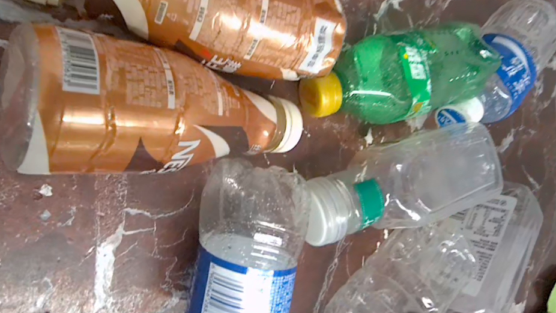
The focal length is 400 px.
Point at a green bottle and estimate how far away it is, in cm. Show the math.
Location: (401, 74)
Endpoints: (392, 34), (406, 118)
Size in pixels = √((406 - 392)² + (118 - 34)²) = 85 px
True size ≈ 5.6 cm
Distance from the camera = focal length × true size / size in pixels = 400 × 5.6 / 85 = 26.4 cm
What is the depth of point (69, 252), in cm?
21.1
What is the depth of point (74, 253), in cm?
21.2
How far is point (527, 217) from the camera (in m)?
0.344
